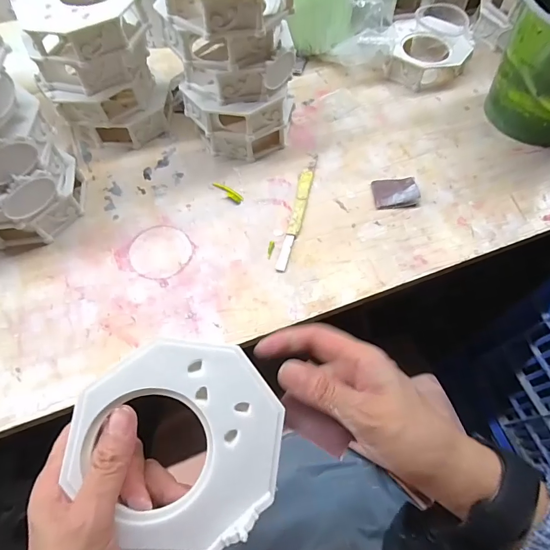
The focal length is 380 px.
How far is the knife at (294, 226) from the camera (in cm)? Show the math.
Opposite edges: (309, 168), (281, 273)
True size across the view ≈ 11.9 cm
Apparent size = √((309 - 281)² + (273 - 168)²) = 109 px
Distance = focal length · true size / apparent size = 380 · 11.9 / 109 = 41.5 cm
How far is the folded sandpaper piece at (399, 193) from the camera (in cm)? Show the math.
Opposite edges: (372, 195), (419, 191)
True size across the view ≈ 5.4 cm
Apparent size = √((419 - 372)² + (195 - 191)²) = 47 px
Distance = focal length · true size / apparent size = 380 · 5.4 / 47 = 43.7 cm
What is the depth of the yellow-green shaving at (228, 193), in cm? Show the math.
Opposite edges: (213, 183), (242, 201)
True size across the view ≈ 3.9 cm
Apparent size = √((242 - 213)² + (201 - 183)²) = 34 px
Distance = focal length · true size / apparent size = 380 · 3.9 / 34 = 43.6 cm
